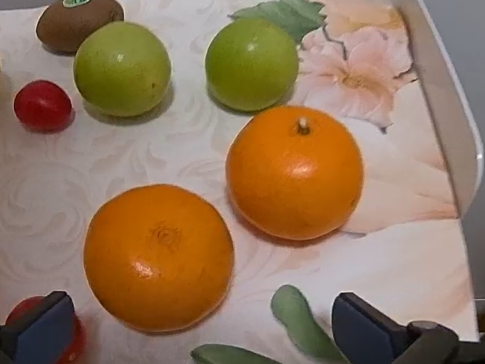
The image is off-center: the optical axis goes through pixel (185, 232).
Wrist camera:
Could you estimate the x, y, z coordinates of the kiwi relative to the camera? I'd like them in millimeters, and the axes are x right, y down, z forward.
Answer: -81, -112, 297
